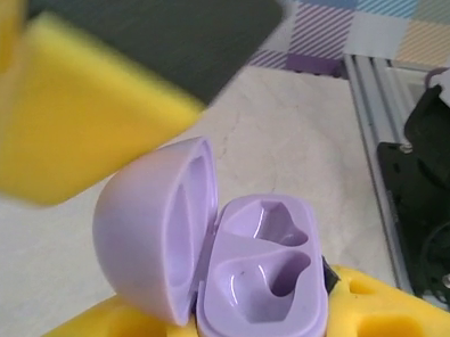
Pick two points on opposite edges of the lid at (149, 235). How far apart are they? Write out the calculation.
Actual size ≈ 2.8 cm
Edges: (130, 302), (177, 142)
Apparent size = √((177 − 130)² + (302 − 142)²) = 167 px
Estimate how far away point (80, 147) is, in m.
0.08
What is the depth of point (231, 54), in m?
0.09
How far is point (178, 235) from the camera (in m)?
0.07
